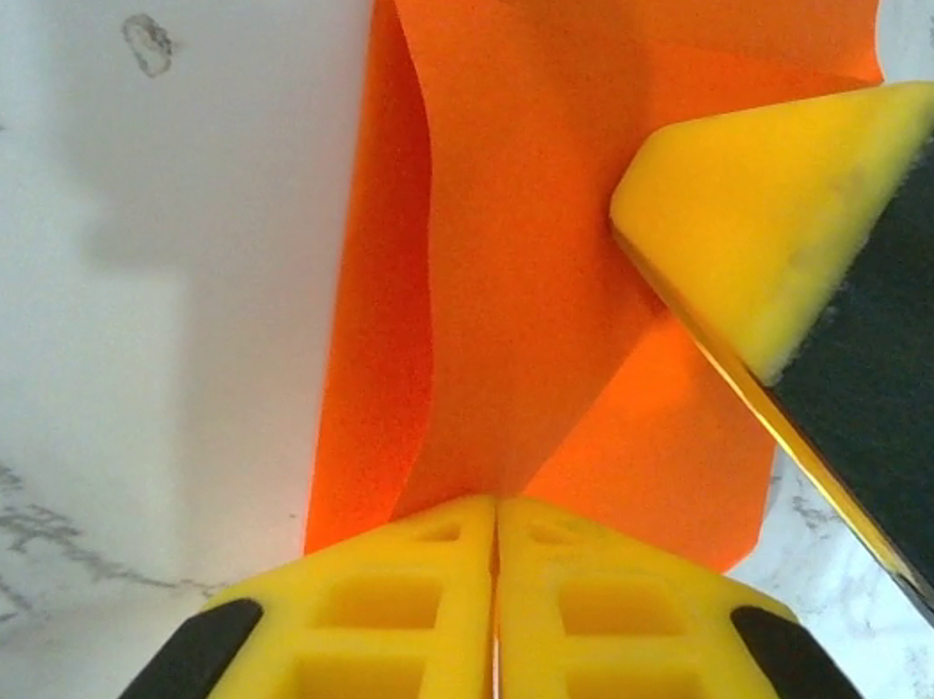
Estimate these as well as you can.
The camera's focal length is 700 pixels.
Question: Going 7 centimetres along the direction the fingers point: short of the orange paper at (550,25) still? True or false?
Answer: false

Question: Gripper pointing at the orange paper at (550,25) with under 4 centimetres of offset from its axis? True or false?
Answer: false

